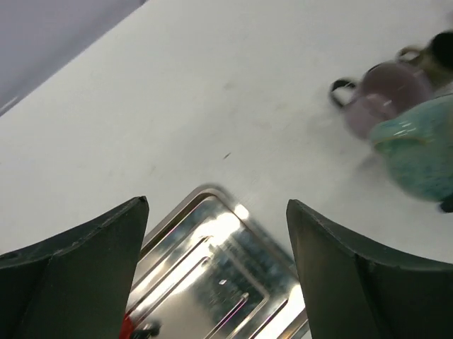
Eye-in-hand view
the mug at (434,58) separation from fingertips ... 41 cm.
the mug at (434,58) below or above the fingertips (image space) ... Above.
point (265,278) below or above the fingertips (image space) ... Below.
